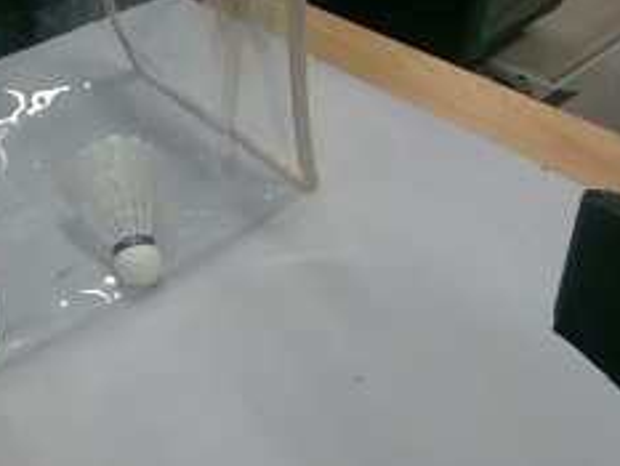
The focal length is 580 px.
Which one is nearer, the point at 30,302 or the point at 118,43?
the point at 30,302

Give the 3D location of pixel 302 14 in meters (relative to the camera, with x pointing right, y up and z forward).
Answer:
(-0.004, 0.108, 0.286)

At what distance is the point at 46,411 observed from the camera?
0.259m

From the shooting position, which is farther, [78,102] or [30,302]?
[78,102]

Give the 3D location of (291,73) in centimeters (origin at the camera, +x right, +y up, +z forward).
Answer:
(-1.1, 8.7, 31.4)

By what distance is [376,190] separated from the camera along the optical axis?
0.376 m

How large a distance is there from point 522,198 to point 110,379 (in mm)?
266

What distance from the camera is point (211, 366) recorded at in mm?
282

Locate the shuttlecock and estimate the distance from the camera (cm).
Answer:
[121,214], 30.7 cm

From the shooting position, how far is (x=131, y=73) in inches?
18.42

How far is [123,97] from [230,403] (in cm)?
27.8

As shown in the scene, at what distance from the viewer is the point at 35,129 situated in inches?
16.15

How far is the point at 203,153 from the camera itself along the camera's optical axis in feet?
1.295

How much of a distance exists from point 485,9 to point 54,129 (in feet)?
4.902

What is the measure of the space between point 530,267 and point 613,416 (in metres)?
0.087

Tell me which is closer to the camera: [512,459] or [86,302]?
[512,459]

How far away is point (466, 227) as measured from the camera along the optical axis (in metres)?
0.356

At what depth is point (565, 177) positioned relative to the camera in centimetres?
39.2
